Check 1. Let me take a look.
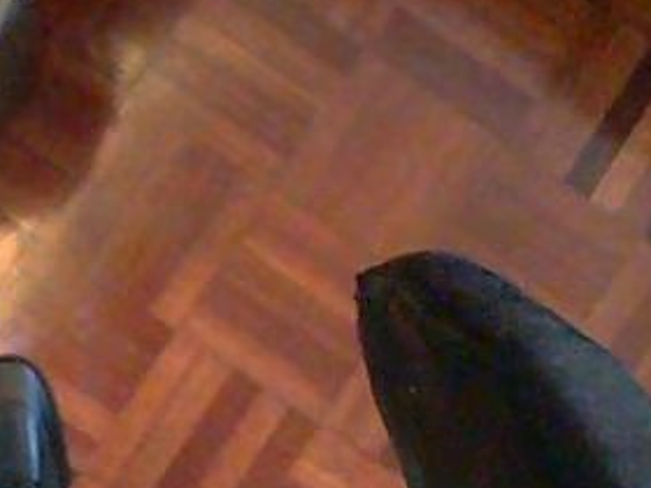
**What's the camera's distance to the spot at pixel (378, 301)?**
Roughly 10.1cm.

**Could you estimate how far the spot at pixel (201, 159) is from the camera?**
It's roughly 66.4cm from the lens.

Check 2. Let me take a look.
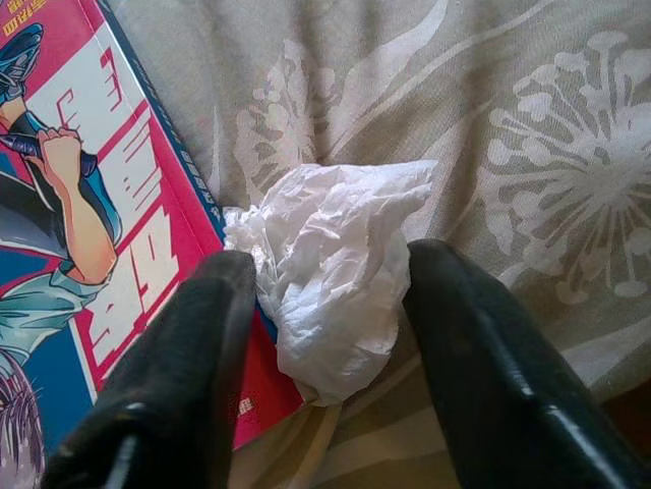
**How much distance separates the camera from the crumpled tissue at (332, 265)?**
9.4cm.

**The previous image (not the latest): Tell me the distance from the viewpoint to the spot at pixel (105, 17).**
Approximately 64.9cm.

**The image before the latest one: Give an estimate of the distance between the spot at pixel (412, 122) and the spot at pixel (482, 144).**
It's about 5.4cm.

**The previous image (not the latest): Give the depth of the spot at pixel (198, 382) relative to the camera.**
Depth: 66.0cm.

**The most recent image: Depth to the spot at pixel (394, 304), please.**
It's about 9.2cm away.

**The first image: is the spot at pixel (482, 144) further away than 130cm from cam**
no

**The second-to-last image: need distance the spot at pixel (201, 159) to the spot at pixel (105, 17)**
It's about 12.1cm.

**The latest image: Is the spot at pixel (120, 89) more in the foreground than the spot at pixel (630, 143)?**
no

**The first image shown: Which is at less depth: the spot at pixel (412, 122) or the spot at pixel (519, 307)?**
The spot at pixel (519, 307).

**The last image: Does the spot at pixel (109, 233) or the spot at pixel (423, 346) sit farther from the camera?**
The spot at pixel (109, 233) is the farther one.

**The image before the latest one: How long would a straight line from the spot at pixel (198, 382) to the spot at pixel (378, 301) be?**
That's roughly 57.4cm.

